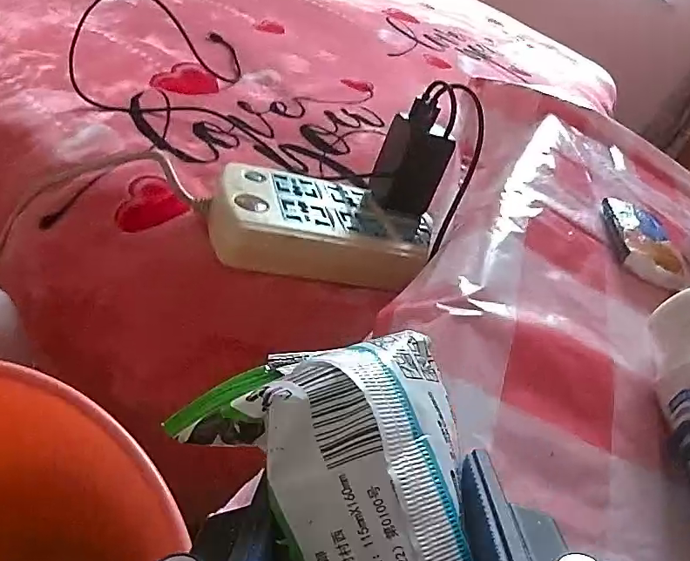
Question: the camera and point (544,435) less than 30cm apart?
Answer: Yes.

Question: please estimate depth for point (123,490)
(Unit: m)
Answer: The camera is 0.204m from point (123,490).

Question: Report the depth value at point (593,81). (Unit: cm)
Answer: I'd say 125.5cm.

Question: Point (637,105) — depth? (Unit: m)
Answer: Looks like 2.332m.

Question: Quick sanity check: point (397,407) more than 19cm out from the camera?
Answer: No.

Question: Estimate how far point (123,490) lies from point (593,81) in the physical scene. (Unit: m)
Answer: Roughly 1.439m in a straight line.

